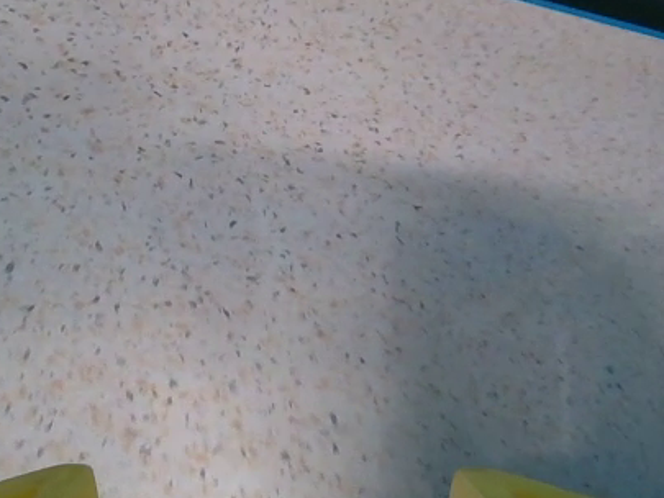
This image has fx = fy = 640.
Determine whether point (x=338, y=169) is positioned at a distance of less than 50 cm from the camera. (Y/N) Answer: Y
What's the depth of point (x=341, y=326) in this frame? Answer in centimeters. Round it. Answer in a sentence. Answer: I'd estimate 28 cm.
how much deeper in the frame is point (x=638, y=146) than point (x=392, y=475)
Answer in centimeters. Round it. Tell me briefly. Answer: Around 18 cm, I think.
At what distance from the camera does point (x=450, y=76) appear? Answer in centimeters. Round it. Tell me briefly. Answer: Around 38 cm.
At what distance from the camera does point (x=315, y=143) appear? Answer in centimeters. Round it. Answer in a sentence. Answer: It's about 31 cm away.
